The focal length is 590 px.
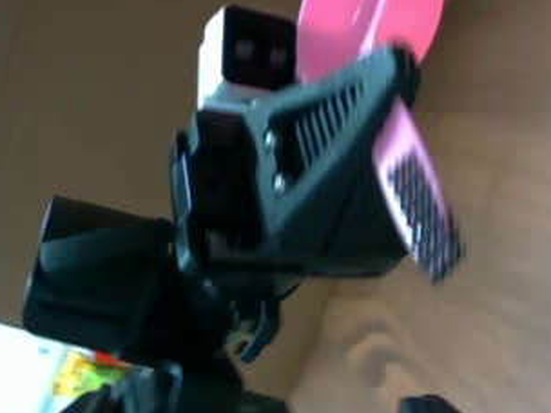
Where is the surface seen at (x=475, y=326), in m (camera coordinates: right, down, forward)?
(0.213, 0.128, 0.628)

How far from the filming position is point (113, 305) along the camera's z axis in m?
0.290

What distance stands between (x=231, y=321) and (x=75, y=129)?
1.999 feet

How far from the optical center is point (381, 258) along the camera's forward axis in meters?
0.242

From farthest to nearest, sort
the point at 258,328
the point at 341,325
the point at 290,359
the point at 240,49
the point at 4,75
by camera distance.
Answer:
the point at 290,359
the point at 341,325
the point at 4,75
the point at 258,328
the point at 240,49

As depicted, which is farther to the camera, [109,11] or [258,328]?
[109,11]

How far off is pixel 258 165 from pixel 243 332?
0.341ft

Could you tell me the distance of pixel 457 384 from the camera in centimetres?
62.9

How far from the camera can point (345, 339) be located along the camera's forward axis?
34.19 inches

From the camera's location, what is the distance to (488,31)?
2.514ft

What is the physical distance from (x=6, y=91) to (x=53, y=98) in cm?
6.2

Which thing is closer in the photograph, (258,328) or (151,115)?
(258,328)

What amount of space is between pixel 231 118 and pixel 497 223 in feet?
1.570

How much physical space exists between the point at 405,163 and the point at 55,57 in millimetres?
711

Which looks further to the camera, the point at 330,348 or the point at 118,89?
the point at 330,348

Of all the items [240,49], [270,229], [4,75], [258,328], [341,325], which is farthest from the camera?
[341,325]

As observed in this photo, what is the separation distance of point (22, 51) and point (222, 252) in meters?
0.669

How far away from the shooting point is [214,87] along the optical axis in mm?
277

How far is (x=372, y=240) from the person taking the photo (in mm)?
231

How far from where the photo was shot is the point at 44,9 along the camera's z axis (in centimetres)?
76.6

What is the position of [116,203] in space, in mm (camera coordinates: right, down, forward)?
(-234, -4, 860)

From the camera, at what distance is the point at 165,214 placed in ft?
2.877

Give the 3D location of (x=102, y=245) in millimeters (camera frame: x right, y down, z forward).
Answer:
(-84, 19, 283)
